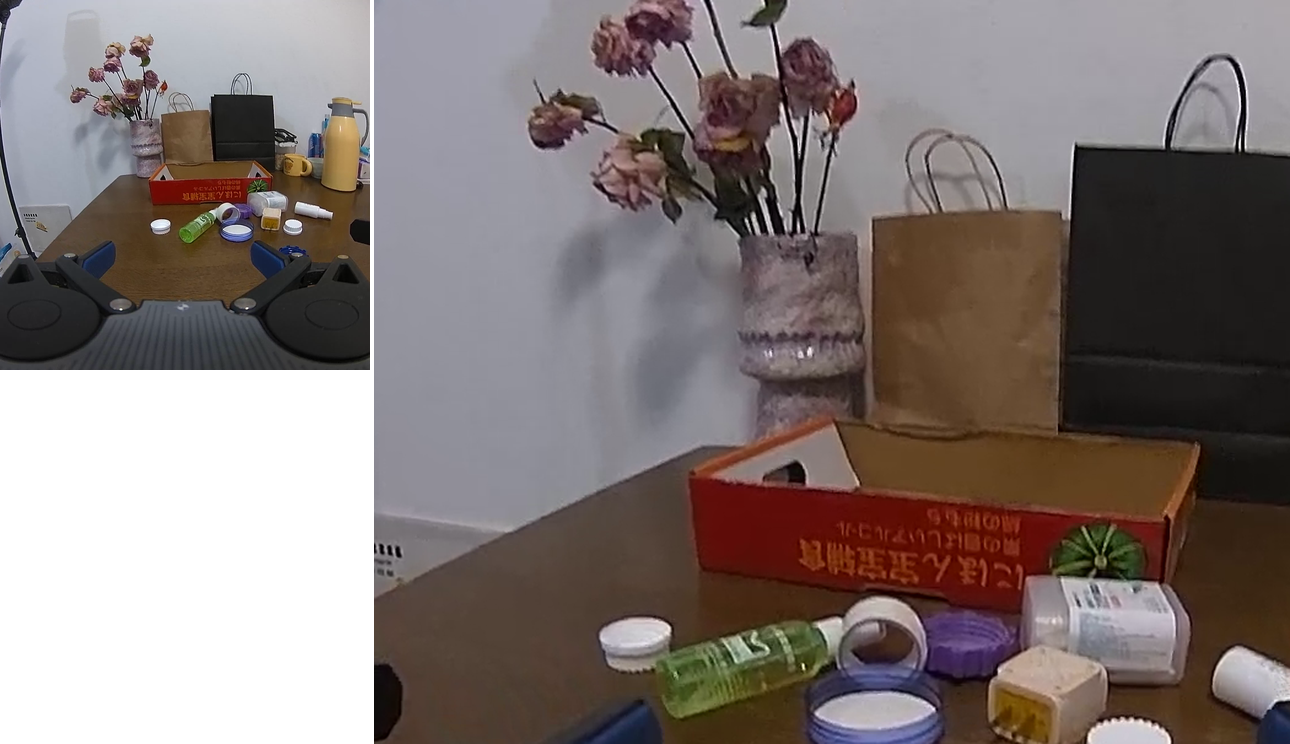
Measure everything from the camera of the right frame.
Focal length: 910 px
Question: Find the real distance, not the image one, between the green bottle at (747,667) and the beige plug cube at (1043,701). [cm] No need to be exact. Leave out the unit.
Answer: 15

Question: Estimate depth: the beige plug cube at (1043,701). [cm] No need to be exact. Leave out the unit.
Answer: 37

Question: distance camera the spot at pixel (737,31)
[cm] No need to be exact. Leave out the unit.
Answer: 103

